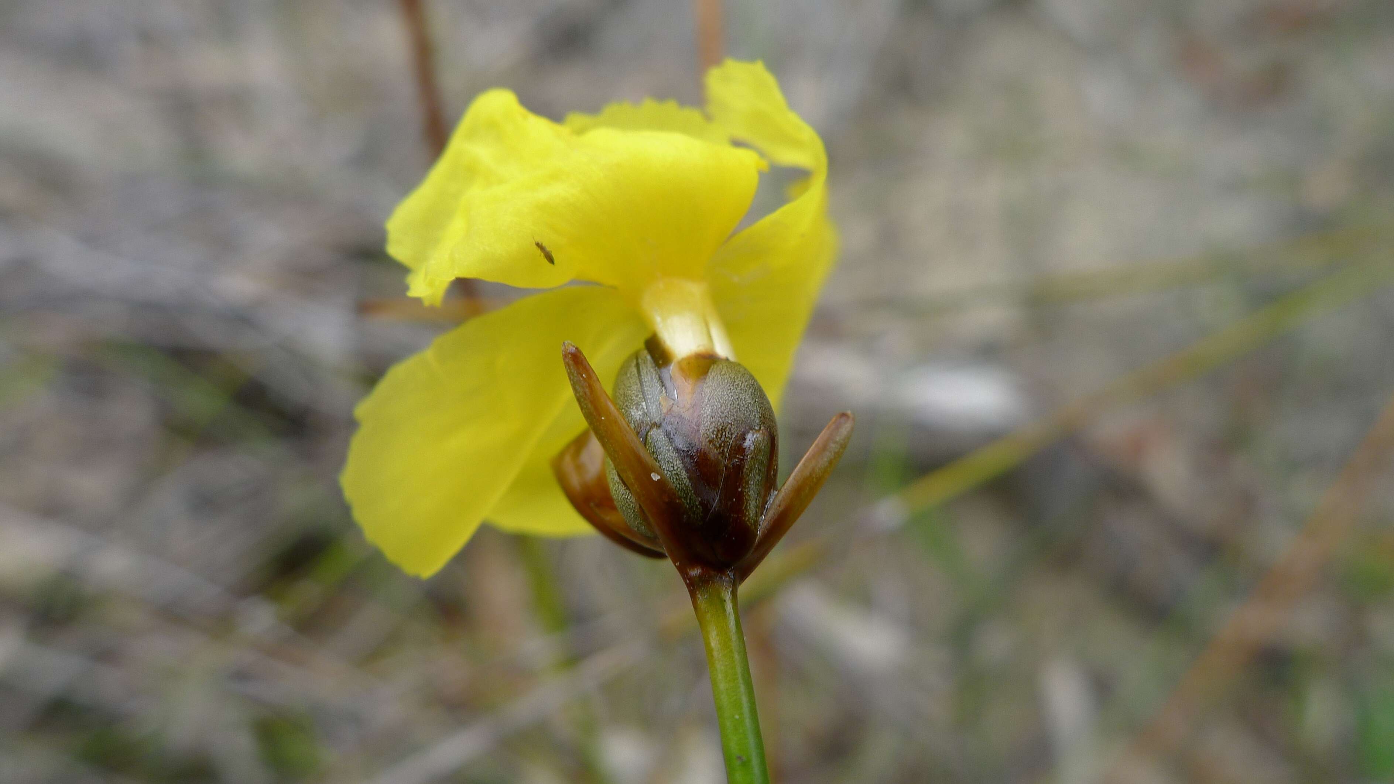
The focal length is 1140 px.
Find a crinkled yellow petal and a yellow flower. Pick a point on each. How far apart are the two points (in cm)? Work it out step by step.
Crinkled yellow petal: pixel (569, 202), depth ≈ 5.2 cm
Yellow flower: pixel (608, 240), depth ≈ 5.4 cm
Gap in the image plane ≈ 0.2 cm
Depth gap = 5.4 - 5.2 = 0.2 cm
Total distance = √(gap in the image plane² + depth gap²) = √(0.2² + 0.2²) = 0.3 cm
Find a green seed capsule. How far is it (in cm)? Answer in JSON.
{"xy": [700, 449], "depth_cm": 4.7}
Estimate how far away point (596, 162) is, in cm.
5.2
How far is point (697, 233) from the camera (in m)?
0.055
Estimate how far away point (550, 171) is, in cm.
5.2
